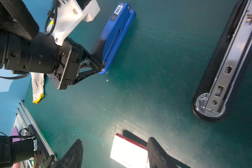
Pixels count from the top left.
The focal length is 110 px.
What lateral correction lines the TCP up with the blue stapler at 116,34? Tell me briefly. From here, 1.1 centimetres right.
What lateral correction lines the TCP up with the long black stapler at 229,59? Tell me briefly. From here, 13.4 centimetres right.
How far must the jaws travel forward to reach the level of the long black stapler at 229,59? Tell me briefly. 5.8 centimetres forward.
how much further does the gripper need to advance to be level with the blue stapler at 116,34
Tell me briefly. About 18.6 centimetres along the axis.
